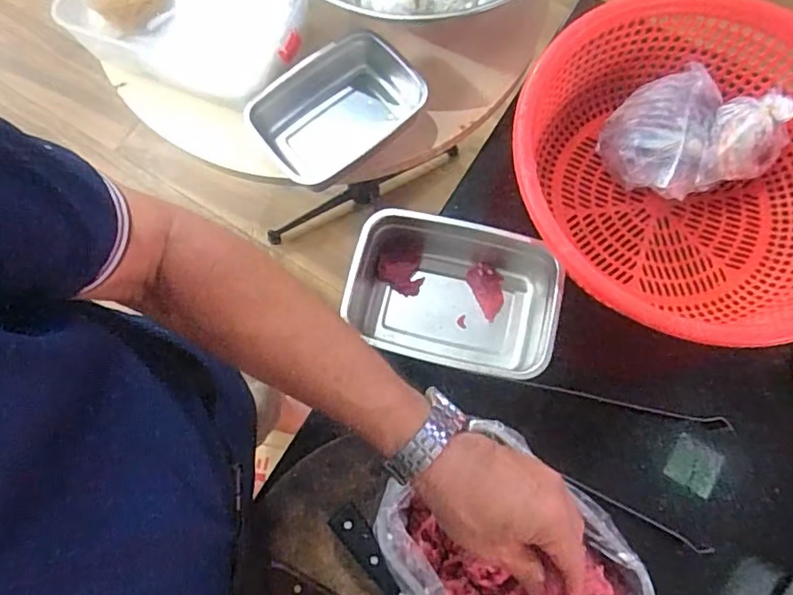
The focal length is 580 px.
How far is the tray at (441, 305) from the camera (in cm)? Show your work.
Edges: (348, 268), (558, 318)
Actual size ≈ 23.8 cm
Apparent size = √((558 - 348)² + (318 - 268)²) = 216 px
Distance = focal length × actual size / apparent size = 580 × 23.8 / 216 = 63.9 cm
